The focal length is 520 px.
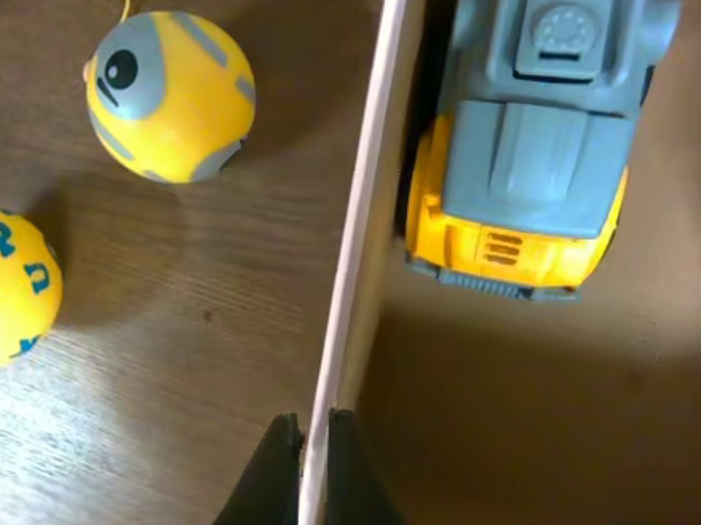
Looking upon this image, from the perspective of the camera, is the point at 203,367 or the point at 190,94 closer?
the point at 190,94

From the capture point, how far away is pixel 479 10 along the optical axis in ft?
0.432

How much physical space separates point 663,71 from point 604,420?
12.2 centimetres

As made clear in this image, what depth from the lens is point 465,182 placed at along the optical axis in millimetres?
132

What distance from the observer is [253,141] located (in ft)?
0.683

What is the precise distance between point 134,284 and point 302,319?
77 millimetres

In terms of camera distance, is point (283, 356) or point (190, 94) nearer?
point (190, 94)

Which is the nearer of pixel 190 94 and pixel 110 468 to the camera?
pixel 190 94

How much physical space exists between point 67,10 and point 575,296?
0.787ft

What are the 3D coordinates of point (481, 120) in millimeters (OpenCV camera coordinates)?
(31, -34, 128)

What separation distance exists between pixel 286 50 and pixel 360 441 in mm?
169

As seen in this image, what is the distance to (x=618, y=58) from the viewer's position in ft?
0.412

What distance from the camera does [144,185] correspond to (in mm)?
217

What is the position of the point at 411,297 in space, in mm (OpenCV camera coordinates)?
(22, 13, 199)

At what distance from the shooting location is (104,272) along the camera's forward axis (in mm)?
222

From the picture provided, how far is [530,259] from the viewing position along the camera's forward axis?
152mm

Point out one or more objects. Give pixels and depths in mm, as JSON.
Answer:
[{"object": "grey-and-yellow toy truck", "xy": [535, 126], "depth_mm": 126}]

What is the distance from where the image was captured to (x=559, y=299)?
18.1 cm
